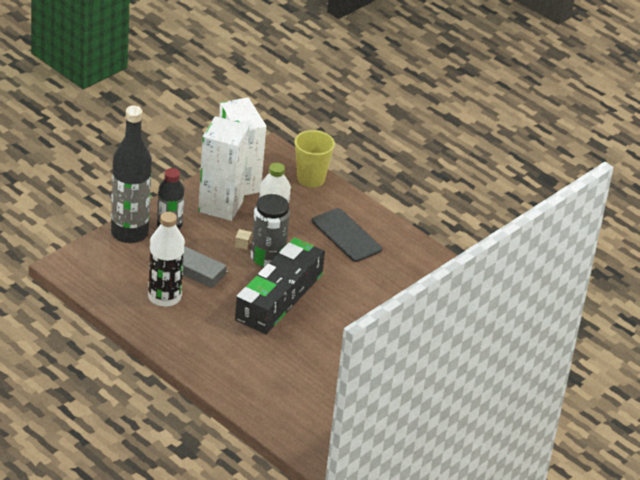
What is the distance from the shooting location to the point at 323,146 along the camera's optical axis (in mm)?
4534

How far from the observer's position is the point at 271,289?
4.178 metres

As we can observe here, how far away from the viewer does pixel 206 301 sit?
166.64 inches

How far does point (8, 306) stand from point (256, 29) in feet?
4.737

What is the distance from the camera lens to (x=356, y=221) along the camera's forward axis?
4.459 meters

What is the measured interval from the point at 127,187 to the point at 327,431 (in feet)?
2.148

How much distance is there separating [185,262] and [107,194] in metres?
1.674

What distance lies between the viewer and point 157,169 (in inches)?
236.75

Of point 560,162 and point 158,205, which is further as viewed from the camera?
point 560,162

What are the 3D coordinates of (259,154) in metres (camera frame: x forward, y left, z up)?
(4.438, 0.123, 0.174)

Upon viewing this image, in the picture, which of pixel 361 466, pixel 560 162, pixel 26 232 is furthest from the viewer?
pixel 560 162

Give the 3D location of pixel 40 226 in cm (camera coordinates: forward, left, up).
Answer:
(578.5, 74.1, 3.6)

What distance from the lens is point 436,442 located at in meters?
4.042

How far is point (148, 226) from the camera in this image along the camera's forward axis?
4359 millimetres

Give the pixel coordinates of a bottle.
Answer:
(131, 183)

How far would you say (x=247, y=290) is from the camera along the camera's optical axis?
13.681ft

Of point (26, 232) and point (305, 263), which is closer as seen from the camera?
point (305, 263)

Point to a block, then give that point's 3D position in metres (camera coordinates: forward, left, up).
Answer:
(243,239), at (4.347, 0.152, 0.001)

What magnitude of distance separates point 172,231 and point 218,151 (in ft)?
0.901
